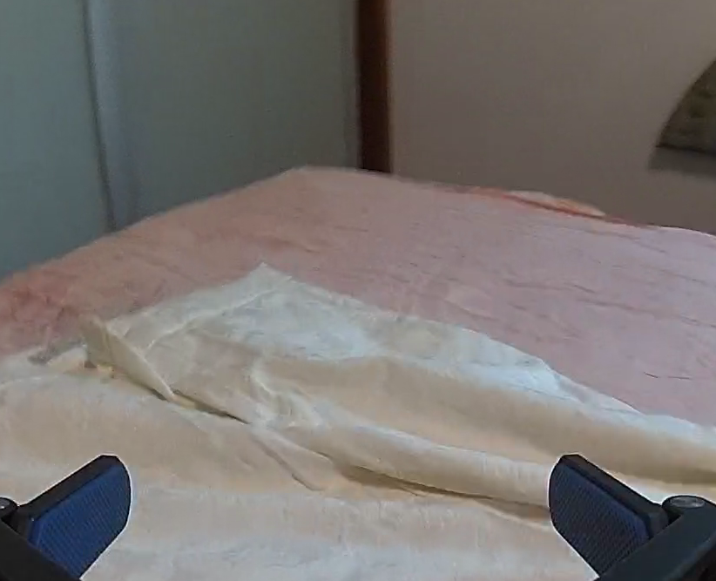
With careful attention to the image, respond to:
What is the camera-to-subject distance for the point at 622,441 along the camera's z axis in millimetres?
323

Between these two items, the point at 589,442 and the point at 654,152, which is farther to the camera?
the point at 654,152

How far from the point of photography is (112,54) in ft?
3.347

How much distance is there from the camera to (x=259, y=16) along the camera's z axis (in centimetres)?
132.6

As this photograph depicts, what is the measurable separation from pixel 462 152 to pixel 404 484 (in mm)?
1450

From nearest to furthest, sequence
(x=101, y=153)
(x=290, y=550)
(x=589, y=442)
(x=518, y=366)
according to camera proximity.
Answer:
(x=290, y=550)
(x=589, y=442)
(x=518, y=366)
(x=101, y=153)

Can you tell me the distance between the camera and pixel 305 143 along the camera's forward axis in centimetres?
156.4

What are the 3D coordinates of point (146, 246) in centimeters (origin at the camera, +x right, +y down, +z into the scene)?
(-21.2, -4.5, 63.3)

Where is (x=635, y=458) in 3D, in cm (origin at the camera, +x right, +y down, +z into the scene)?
(14.9, 8.9, 31.9)

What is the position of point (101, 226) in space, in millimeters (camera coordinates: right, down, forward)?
(-452, -116, 1087)

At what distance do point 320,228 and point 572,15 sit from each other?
1063 mm

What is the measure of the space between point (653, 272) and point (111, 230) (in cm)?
89.5

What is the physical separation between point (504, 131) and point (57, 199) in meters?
1.078

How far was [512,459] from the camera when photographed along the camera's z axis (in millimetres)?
332

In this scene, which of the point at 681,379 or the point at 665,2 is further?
the point at 665,2

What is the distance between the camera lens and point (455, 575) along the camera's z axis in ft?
0.876

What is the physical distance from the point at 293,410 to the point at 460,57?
1.418 m

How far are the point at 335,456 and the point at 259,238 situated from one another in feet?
1.200

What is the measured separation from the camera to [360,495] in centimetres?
31.5

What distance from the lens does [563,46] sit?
1.423 meters

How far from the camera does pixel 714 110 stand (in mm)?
1245

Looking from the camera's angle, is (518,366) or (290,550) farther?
(518,366)

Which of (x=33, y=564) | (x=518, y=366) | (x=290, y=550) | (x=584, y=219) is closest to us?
(x=33, y=564)
